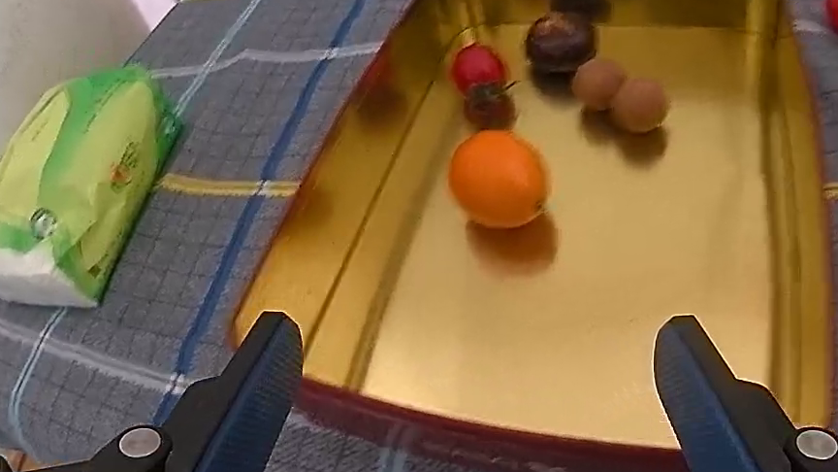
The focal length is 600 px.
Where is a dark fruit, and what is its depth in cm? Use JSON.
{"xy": [562, 42], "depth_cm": 28.2}
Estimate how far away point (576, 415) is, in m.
0.182
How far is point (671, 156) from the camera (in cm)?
24.9
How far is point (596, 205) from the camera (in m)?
0.239
